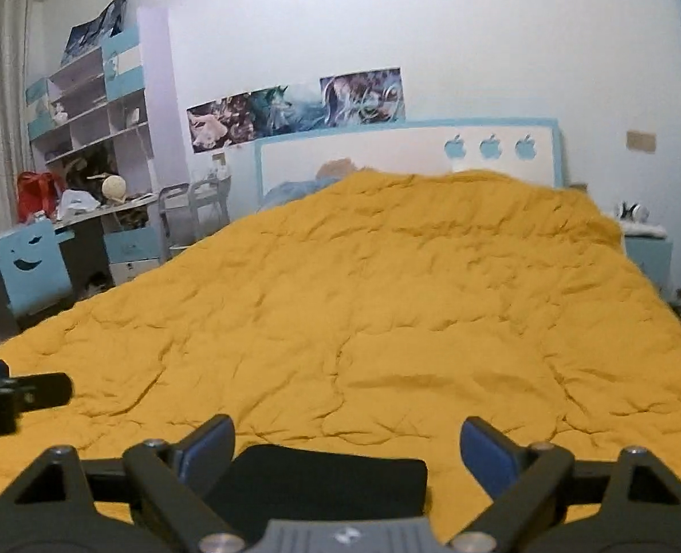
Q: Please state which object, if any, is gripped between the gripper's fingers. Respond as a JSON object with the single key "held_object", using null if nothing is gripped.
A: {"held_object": null}
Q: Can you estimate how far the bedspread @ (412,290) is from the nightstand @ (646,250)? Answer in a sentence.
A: The vector from the nightstand @ (646,250) to the bedspread @ (412,290) has a length of 4.0 feet.
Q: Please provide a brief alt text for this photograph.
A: Bedroom with a large mustard-yellow bedspread
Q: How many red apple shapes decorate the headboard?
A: Three, but they are blue, not red.
